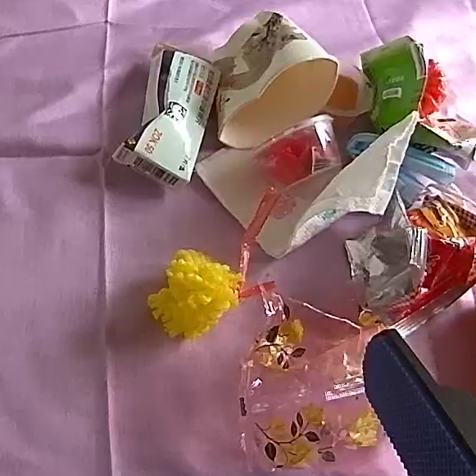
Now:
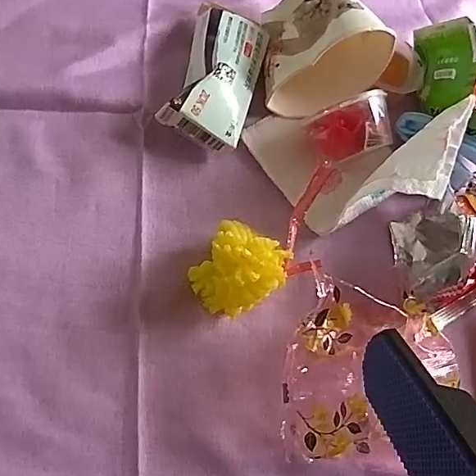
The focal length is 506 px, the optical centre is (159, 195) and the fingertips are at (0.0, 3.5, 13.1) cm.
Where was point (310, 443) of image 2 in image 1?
[271, 453]
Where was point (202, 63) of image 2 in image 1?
[156, 103]
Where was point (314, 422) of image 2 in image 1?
[272, 432]
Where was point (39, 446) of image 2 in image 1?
[18, 468]
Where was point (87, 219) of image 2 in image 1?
[53, 256]
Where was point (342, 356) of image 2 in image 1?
[295, 370]
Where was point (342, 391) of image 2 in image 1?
[296, 401]
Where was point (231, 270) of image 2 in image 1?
[185, 296]
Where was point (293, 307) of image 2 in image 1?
[251, 327]
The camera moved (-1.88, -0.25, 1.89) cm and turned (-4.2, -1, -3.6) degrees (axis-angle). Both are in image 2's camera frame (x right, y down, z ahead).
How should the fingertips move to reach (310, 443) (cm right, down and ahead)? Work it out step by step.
Match in image 1: (271, 453)
Lens distortion: too large to triangulate
Depth by eye ≈ 19.9 cm
Right of the camera ≈ 6.8 cm
Down from the camera ≈ 11.1 cm
From the fingertips = (right, down, depth) − fingertips = (6.8, 11.1, 19.9) − (0.0, 3.5, 13.1) = (6.8, 7.6, 6.8) cm
Between the fingers? no
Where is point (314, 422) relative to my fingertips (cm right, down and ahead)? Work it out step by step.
Match in image 1: (272, 432)
Lens distortion: too large to triangulate
Depth by eye ≈ 19.9 cm
Right of the camera ≈ 6.8 cm
Down from the camera ≈ 10.0 cm
From the fingertips = (right, down, depth) − fingertips = (6.8, 10.0, 19.9) − (0.0, 3.5, 13.1) = (6.8, 6.5, 6.8) cm
Between the fingers? no
